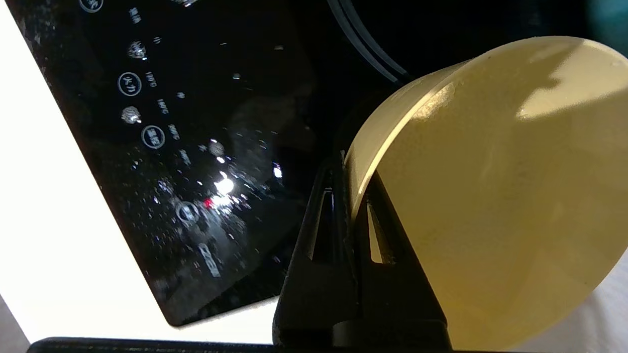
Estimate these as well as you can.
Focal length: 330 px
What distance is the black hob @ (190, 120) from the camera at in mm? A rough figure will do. 194
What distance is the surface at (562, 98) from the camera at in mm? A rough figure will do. 151
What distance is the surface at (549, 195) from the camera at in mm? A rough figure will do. 173
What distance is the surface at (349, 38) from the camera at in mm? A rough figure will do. 185
